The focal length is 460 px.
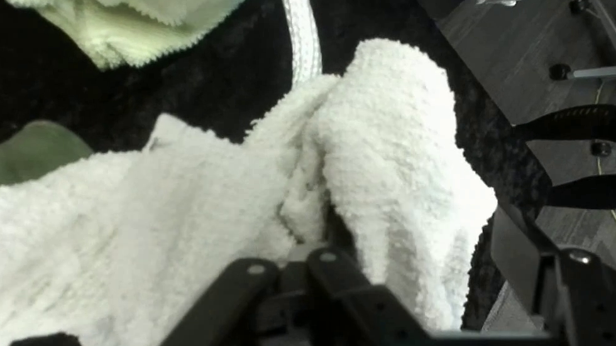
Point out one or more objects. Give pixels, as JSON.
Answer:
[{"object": "white cord", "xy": [301, 20]}]

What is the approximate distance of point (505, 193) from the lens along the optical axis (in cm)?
33.4

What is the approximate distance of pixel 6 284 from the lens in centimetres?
13.4

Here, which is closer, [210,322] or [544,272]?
[210,322]

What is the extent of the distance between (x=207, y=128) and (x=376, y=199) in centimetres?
12.7

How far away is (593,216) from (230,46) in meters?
2.03

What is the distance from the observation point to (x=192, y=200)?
14.5cm

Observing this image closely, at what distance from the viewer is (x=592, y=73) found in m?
1.80

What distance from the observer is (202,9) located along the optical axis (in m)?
0.21

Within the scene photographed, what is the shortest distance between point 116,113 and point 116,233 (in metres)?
0.09

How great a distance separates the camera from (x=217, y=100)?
24.2 centimetres

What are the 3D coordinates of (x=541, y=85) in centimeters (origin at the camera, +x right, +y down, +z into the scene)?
(91.7, -34.4, 174.6)

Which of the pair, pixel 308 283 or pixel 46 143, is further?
pixel 46 143

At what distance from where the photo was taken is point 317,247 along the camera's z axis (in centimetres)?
13.7

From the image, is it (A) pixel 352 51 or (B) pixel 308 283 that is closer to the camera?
(B) pixel 308 283

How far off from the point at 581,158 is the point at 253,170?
203.7cm

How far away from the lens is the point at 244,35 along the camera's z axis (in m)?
0.25

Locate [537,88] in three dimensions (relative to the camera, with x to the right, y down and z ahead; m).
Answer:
(0.896, -0.329, 1.736)
